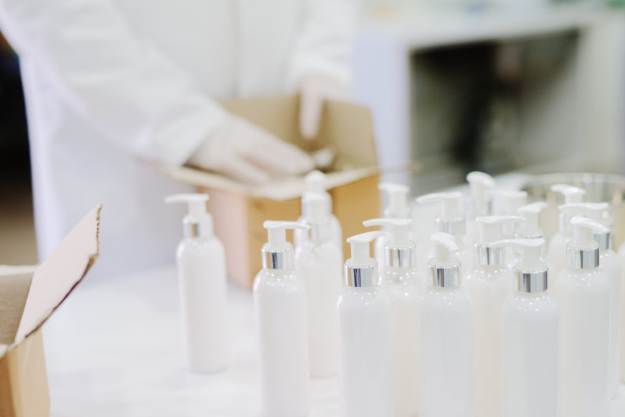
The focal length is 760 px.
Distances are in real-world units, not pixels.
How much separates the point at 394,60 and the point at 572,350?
236 cm

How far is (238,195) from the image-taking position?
3.54 ft

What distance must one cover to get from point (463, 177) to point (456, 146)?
142mm

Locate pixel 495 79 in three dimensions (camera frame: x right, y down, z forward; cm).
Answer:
(83, -59, 347)

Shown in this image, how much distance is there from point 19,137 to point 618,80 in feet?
10.1

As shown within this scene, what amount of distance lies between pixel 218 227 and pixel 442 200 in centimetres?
48

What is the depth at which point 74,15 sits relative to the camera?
46.5 inches

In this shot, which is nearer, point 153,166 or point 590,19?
point 153,166

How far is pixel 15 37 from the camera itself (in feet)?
4.09

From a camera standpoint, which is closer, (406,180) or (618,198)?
(618,198)

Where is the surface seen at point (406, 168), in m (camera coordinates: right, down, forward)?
(0.13, -0.06, 1.09)

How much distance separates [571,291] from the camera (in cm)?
67

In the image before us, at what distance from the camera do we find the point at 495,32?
10.6 feet

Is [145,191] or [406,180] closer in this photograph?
[145,191]

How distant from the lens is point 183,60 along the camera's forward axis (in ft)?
4.45

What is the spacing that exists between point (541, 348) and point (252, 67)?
0.94m

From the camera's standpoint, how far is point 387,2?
3.63 meters

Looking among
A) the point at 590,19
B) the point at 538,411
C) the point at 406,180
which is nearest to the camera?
the point at 538,411

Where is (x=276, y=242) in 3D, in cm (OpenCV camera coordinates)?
(-3, 3, 72)

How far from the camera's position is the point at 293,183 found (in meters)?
1.19

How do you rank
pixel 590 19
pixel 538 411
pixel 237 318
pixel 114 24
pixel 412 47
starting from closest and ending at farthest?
pixel 538 411, pixel 237 318, pixel 114 24, pixel 412 47, pixel 590 19

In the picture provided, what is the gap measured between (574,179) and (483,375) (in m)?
0.44

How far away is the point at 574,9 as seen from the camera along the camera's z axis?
365 centimetres
